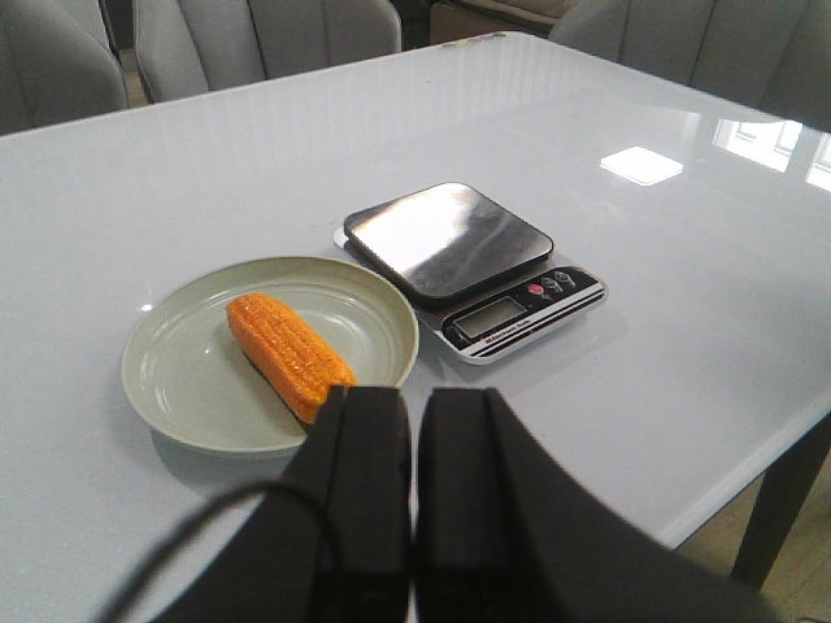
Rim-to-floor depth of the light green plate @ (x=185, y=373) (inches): 0.9
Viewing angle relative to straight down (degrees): 51
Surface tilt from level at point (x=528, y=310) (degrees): 2
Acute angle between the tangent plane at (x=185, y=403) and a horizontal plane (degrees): 10
